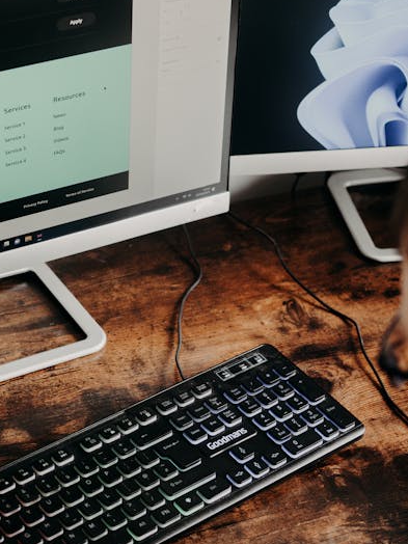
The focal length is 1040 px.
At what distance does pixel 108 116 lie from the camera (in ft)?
4.09

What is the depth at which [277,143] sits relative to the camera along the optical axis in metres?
1.43

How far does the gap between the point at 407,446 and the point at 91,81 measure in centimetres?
56

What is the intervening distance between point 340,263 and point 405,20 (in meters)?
0.35

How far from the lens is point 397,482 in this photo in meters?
1.14

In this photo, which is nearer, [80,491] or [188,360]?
[80,491]

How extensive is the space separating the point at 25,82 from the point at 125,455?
43cm

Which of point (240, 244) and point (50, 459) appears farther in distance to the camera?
point (240, 244)

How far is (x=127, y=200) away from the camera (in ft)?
4.34

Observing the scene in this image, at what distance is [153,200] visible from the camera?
4.41 feet

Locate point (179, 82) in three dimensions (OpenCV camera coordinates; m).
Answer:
(-0.03, -0.23, 1.27)

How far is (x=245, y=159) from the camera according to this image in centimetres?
142

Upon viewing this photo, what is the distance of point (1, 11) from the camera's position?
1.10 meters

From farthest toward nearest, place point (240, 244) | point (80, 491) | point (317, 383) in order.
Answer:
point (240, 244)
point (317, 383)
point (80, 491)

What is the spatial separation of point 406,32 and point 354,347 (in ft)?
1.38

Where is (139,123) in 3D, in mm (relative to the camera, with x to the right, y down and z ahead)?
(-79, -184, 1273)

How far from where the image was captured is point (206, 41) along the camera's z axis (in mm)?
1264

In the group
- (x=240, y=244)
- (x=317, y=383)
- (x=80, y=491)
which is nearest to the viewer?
(x=80, y=491)

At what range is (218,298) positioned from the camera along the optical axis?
1400 millimetres

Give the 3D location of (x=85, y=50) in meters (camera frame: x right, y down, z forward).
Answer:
(-0.14, -0.25, 1.18)

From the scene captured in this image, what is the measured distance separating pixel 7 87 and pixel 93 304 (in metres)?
0.34

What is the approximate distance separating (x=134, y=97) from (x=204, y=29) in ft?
0.39

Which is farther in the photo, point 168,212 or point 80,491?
point 168,212
